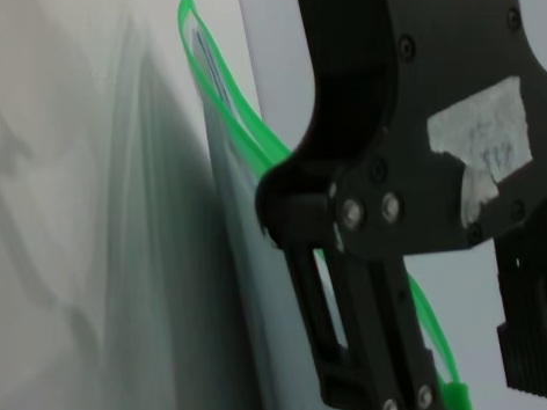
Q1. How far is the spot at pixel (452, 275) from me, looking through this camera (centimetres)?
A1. It's 46.9 centimetres away.

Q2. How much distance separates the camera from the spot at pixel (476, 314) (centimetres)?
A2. 45.5 centimetres.

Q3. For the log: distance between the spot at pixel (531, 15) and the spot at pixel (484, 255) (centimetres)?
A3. Roughly 20.6 centimetres.

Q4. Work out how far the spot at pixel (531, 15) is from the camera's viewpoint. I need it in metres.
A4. Close to 0.544 metres.

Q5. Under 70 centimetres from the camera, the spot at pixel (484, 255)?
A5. Yes.

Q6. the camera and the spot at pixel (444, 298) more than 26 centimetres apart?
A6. Yes.

